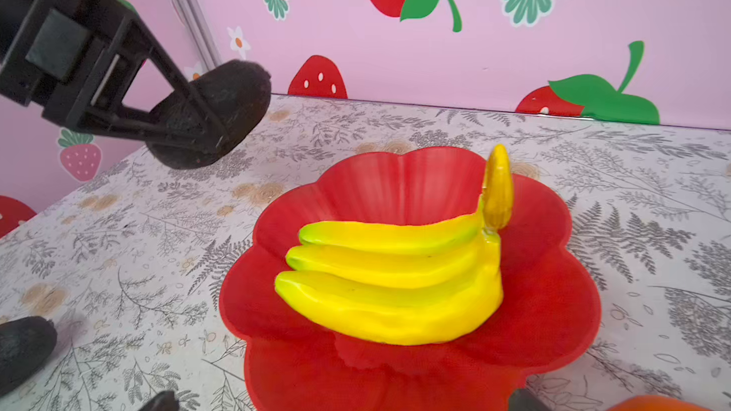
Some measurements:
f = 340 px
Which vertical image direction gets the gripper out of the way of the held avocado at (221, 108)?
Down.
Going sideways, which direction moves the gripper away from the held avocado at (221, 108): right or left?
Right.
